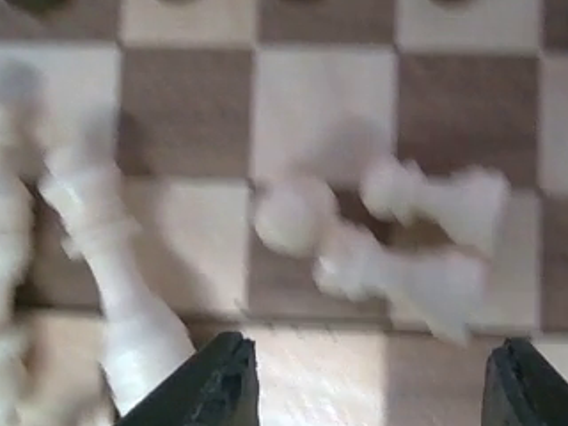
In this image, is the pale pawn near (465, 203) less than 2.2cm from the tips of the fingers? True or false?
Answer:
False.
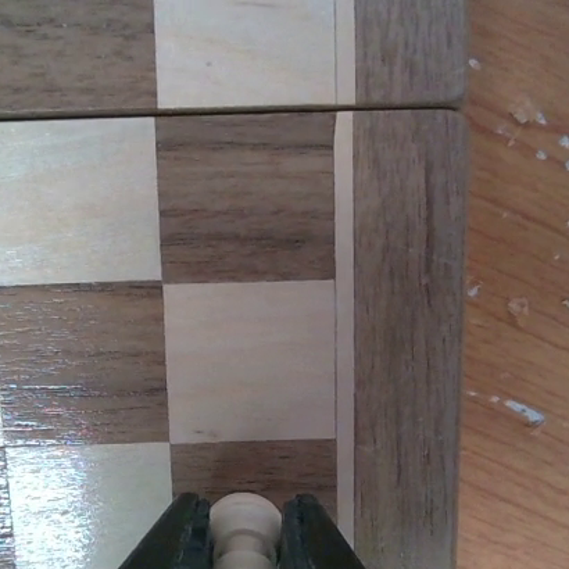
In this image, is the small brown-and-cream checked wooden board near (72, 322) less than 2cm from the tips of the fingers? True or false?
Answer:
False.
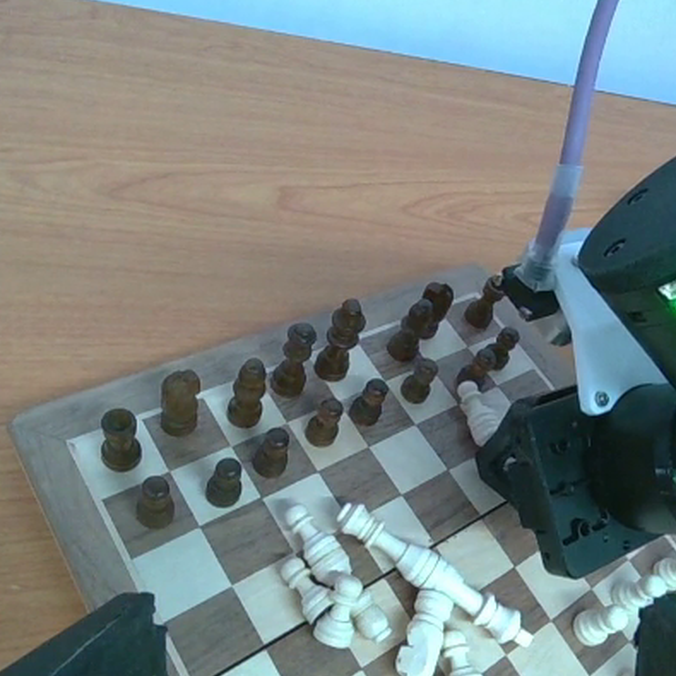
In this image, is the pale pawn near (594, 623) less than 58cm from the tips of the fingers? True or false?
Answer:
True.
